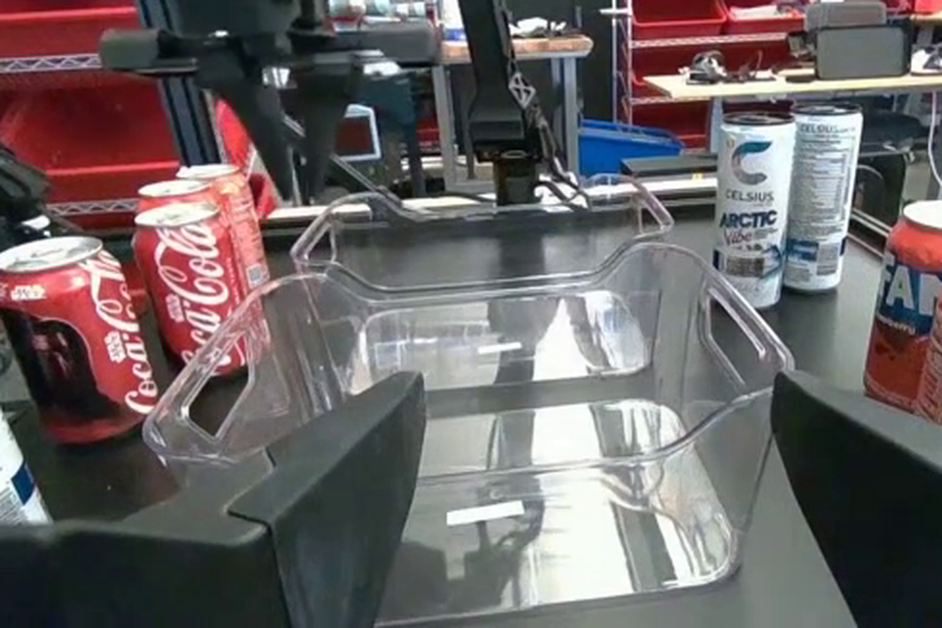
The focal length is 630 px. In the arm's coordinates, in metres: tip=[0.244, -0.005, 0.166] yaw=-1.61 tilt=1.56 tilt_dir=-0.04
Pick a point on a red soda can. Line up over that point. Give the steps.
Red soda can: pixel (182, 241)
Going straight down, the gripper lands: below the picture
Error right in the picture ≈ -0.261 m
Error up in the picture ≈ 0.311 m
Picture right, in the arm's axes = (cos(yaw), sin(yaw)) = (cos(-1.61), sin(-1.61)) = (-0.039, -0.999)
Picture up, in the arm's axes = (-sin(yaw), cos(yaw)) = (0.999, -0.039)
Move = error right × picture right + error up × picture up = -0.261 × (-0.039, -0.999) + 0.311 × (0.999, -0.039) = (0.321, 0.249) m
Goal = tip + move = (0.244, -0.005) + (0.321, 0.249) = (0.565, 0.244) m
Length of the move = √(0.321² + 0.249²) = 0.406 m
Lined up already (within 0.02 m)? 0.406 ≥ 0.02, so no
